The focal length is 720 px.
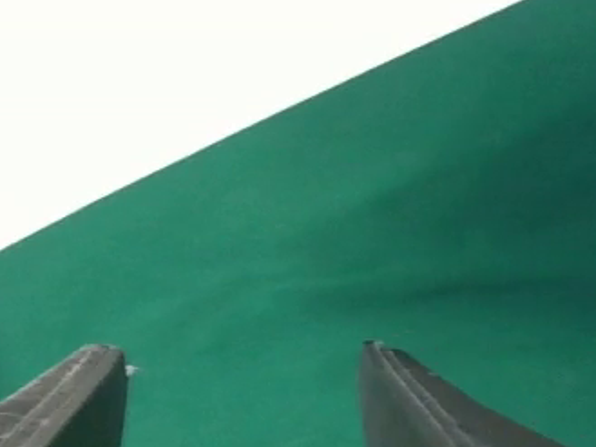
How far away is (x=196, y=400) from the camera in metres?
0.227

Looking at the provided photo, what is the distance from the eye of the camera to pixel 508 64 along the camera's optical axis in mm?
164

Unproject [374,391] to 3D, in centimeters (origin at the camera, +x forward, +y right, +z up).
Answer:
(13.9, 1.5, -3.3)

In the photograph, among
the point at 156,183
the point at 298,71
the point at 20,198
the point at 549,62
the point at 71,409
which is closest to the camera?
the point at 71,409

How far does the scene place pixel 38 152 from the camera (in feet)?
0.770

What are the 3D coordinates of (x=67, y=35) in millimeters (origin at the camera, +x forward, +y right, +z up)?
(219, -71, 58)

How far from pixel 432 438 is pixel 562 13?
103mm

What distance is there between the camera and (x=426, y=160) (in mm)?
176

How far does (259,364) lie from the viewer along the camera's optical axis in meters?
0.213

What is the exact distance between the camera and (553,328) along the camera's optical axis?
0.172 m

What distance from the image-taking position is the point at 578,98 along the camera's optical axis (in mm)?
159

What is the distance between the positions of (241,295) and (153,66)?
0.237ft

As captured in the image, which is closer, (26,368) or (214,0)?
(214,0)

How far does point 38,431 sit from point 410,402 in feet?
0.178

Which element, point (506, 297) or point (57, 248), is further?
point (57, 248)

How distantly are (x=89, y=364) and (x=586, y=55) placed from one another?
0.392ft

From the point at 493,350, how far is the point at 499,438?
0.091 m

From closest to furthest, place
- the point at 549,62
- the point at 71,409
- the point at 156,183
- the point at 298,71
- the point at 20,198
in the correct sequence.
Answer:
the point at 71,409, the point at 549,62, the point at 298,71, the point at 156,183, the point at 20,198

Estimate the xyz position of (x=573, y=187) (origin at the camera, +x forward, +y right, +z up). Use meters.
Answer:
(0.163, 0.061, 0.008)

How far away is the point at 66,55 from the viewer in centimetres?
22.1

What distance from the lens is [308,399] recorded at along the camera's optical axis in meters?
0.208

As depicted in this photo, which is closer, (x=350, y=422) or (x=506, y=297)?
(x=506, y=297)

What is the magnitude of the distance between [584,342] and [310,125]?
85 mm
